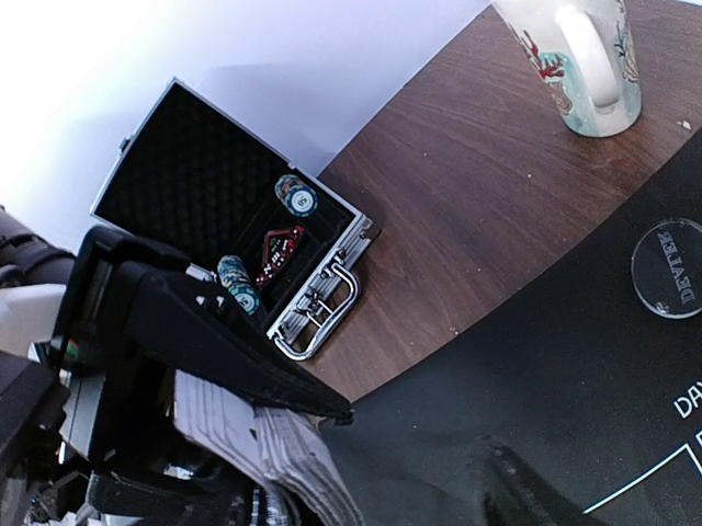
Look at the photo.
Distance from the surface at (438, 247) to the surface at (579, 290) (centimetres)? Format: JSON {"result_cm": 13.1}
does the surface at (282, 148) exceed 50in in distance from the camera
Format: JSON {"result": false}
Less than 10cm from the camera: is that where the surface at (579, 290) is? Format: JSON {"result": false}
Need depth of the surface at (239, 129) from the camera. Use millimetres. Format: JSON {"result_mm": 447}
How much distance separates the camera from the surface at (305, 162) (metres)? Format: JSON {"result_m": 0.560}
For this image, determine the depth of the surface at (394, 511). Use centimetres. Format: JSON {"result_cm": 21.6}
